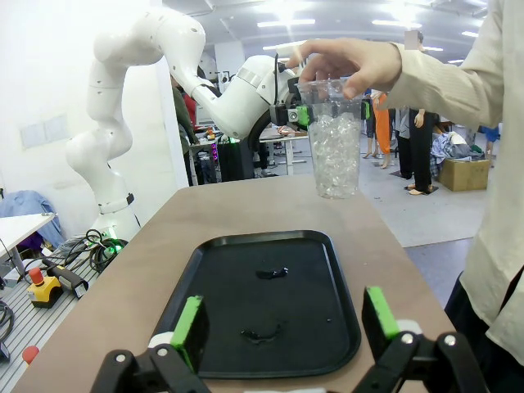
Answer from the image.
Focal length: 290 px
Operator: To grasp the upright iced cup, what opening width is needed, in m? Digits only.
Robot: 0.06
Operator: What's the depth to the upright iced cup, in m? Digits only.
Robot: 0.36
